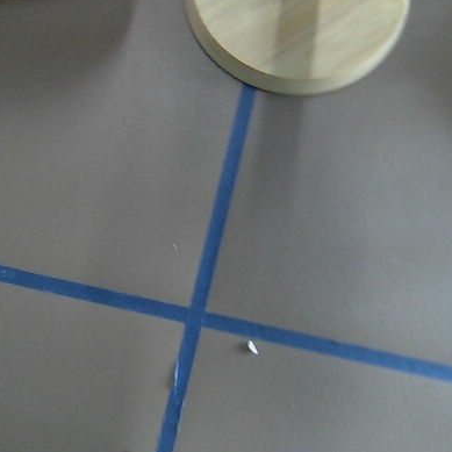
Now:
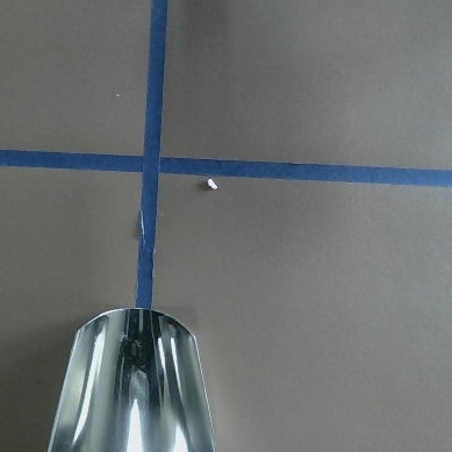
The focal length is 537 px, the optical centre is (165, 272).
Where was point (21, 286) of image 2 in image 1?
[43, 417]
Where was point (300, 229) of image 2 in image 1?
[333, 408]
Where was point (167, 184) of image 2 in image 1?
[208, 339]
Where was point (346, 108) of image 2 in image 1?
[394, 296]
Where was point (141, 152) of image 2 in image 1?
[187, 303]
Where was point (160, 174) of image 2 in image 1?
[203, 328]
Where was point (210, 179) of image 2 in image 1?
[251, 342]
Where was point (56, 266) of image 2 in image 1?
[82, 402]
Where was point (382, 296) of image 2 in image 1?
out of view
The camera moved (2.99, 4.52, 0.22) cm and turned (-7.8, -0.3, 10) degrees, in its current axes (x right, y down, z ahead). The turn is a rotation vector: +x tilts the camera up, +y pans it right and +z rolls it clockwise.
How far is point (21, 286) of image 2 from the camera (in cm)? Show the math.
Same point in image 1: (43, 417)
Lens distortion: small
Corrected for the turn = (43, 417) rotated by (7.8, 0.3, -10) degrees = (69, 359)
Disparity in y = 359 − 286 = 73 px
Pixels from centre = 359 − 272 = 87 px
Depth = (focal length × move down − pixels from centre × move ahead) / disparity = (537 × 4.52 − 87 × 0.22) / 73 = (2427.24 − 19.14) / 73 = 2408.1 / 73 = 33.0 cm
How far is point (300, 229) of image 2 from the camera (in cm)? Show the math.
Same point in image 1: (333, 408)
Lens distortion: small
Corrected for the turn = (333, 408) rotated by (7.8, 0.3, -10) degrees = (347, 302)
Disparity in y = 302 − 229 = 73 px
Pixels from centre = 302 − 272 = 30 px
Depth = (focal length × move down − pixels from centre × move ahead) / disparity = (537 × 4.52 − 30 × 0.22) / 73 = (2427.24 − 6.6) / 73 = 2420.64 / 73 = 33.2 cm
